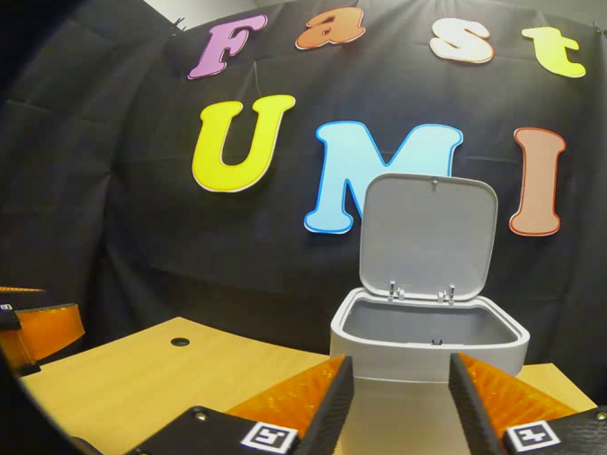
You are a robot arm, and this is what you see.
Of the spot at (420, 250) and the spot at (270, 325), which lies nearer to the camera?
The nearer one is the spot at (420, 250).
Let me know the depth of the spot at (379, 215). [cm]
Somewhere near 37.7 centimeters.
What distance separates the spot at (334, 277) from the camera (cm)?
It's roughly 64.6 centimeters from the lens.
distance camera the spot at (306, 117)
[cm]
About 66.8 centimeters.
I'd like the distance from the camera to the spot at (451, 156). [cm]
53.8 centimeters, roughly.
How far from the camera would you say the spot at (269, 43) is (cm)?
Looks like 73.1 centimeters.
